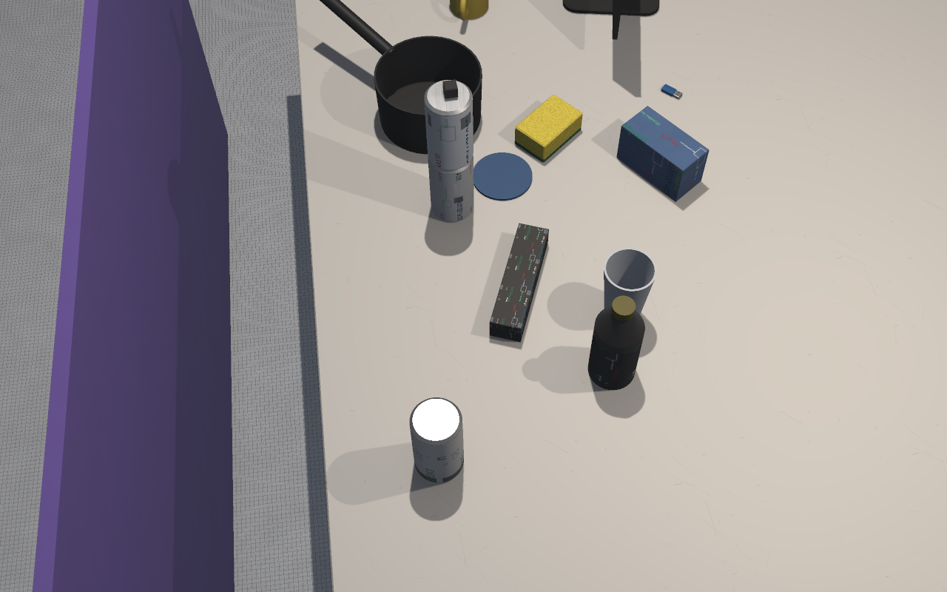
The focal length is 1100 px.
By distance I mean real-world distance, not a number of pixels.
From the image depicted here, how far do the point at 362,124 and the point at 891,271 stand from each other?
851 mm

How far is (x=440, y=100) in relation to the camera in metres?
1.486

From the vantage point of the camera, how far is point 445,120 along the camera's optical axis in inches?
58.41

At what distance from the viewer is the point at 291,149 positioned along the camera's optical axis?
2751 millimetres

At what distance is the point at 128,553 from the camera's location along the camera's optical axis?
1417 mm

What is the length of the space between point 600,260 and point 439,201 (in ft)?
0.837

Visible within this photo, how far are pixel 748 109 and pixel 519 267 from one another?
51.2 centimetres

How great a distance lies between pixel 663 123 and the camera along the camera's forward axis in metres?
1.684

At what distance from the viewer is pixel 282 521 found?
221.3 cm

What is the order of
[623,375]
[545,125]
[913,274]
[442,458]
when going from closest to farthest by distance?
1. [442,458]
2. [623,375]
3. [913,274]
4. [545,125]

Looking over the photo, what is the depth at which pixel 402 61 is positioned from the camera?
1787 millimetres

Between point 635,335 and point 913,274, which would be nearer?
point 635,335

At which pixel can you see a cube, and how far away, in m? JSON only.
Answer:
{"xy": [450, 89], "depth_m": 1.473}

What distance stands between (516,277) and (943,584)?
683 mm

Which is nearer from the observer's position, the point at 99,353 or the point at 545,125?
the point at 99,353

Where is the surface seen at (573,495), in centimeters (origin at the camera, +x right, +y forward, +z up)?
(13.1, 143.2, -26.0)

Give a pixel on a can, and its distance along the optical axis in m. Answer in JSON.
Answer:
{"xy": [449, 126], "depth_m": 1.494}

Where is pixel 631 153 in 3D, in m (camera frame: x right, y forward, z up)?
(0.246, 1.706, 0.221)

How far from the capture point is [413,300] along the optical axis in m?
1.601
